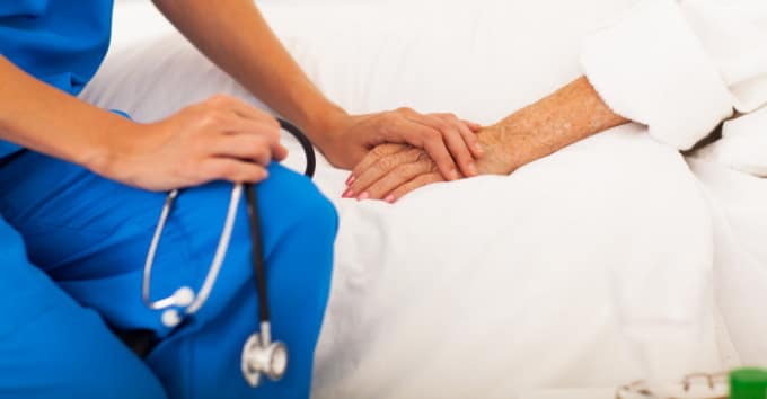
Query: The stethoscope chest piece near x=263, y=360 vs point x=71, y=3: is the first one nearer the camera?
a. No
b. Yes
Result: b
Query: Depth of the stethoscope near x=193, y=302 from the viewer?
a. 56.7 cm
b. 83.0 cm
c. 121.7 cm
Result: c
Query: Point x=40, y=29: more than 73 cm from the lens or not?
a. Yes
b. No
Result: a
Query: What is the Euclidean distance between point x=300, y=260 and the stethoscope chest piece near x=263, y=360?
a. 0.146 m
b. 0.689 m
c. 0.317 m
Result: a
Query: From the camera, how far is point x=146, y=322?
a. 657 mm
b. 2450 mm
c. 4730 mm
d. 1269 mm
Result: d
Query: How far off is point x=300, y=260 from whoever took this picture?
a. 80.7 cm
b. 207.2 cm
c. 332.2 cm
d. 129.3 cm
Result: d
